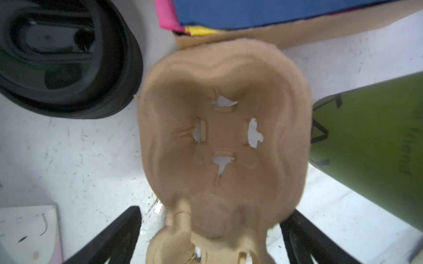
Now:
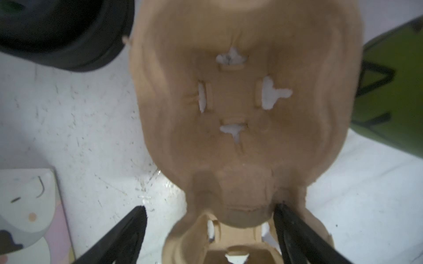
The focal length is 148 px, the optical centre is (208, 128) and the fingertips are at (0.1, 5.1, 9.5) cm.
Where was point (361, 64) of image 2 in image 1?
[311, 121]
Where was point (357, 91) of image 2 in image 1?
[310, 139]
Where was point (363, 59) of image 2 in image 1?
[312, 117]
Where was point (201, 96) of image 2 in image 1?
[196, 130]
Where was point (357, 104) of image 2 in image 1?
[311, 149]
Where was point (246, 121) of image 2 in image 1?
[235, 155]
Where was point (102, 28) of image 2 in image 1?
[120, 93]
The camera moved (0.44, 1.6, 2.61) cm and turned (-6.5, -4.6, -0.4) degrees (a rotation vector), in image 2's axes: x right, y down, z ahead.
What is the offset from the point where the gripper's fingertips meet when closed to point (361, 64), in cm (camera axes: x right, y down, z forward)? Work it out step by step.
Match in image 1: (311, 121)
Lens distortion: small, but non-square pixels can throw off triangulation
Estimated depth: about 8.5 cm
Right of the camera: about 8.8 cm
Down from the camera: about -3.5 cm
From the fingertips = (right, down, depth) - fingertips = (8.8, -3.5, 8.5) - (0.1, 5.1, 9.5) = (8.7, -8.6, -1.0) cm
Would closing now pinch that exact spot? no
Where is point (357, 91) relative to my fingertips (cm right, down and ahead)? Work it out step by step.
Match in image 1: (310, 139)
Lens distortion: small, but non-square pixels can throw off triangulation
Estimated depth: about 8.5 cm
Right of the camera = (x - centre x) * depth / focal length = (357 - 208) * 8.5 / 148 = 8.6 cm
Down from the camera = (y - centre y) * depth / focal length = (91 - 128) * 8.5 / 148 = -2.1 cm
From the fingertips = (right, down, depth) - fingertips = (8.6, -2.1, 8.5) - (0.1, 5.1, 9.5) = (8.5, -7.2, -1.0) cm
Would closing now pinch that exact spot? no
